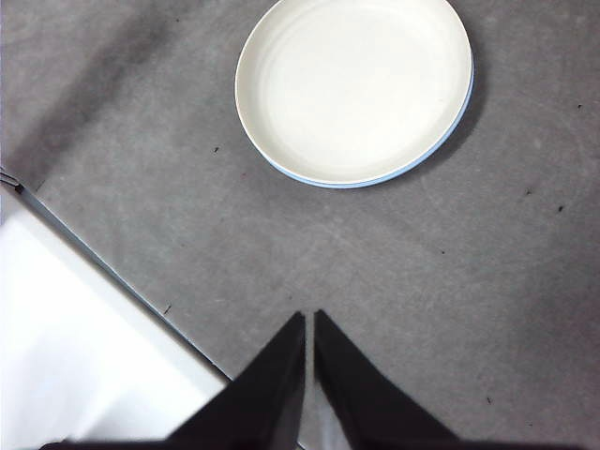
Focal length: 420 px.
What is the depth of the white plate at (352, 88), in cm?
36.4
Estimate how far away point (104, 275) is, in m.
0.407
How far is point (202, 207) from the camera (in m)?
0.400
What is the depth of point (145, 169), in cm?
43.1
